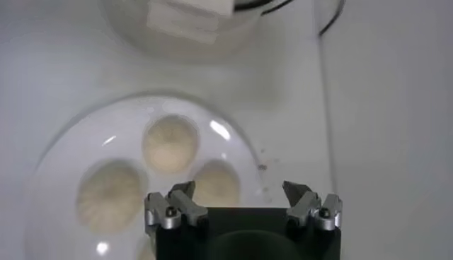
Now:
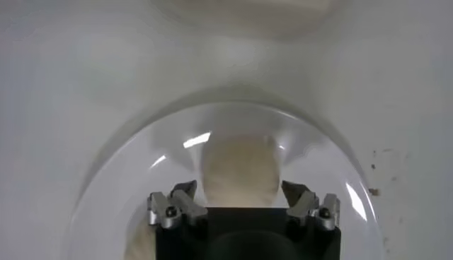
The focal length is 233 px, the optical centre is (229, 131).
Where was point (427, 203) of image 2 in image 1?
[298, 177]
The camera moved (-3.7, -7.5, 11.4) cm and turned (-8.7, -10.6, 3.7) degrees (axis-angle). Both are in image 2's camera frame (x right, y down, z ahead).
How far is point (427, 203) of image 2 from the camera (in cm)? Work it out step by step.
Match in image 1: (298, 177)
Lens distortion: small
With the camera's turn undone = (298, 177) rotated by (8.7, 10.6, -3.7) degrees = (348, 137)
Disparity in x = 348 - 427 = -79 px
Pixels from centre = 348 - 229 = 119 px
Depth = (focal length * move right - pixels from centre * move ahead) / disparity = (233 * (-3.7) - 119 * 11.4) / (-79) = (-862.1 - 1356.6) / (-79) = -2218.7 / (-79) = 28.1 cm
